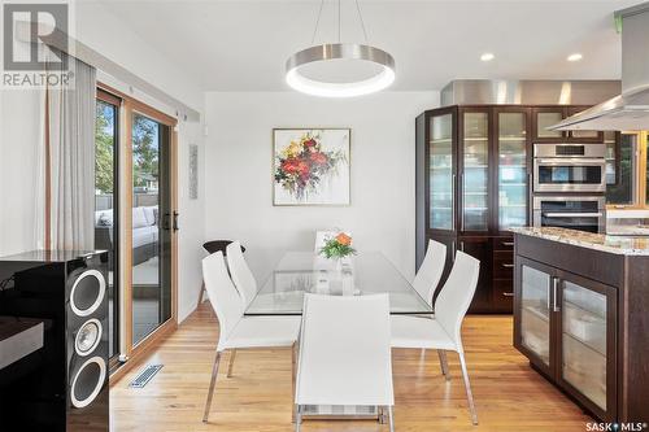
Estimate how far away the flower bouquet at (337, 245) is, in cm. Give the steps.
Opposite edges: (318, 251), (356, 250)
Physical size ≈ 25.6 cm
Apparent size = √((356 - 318)² + (251 - 250)²) = 38 px
Focal length ≈ 400 px
Depth = focal length · physical size / apparent size = 400 · 25.6 / 38 = 269.5 cm
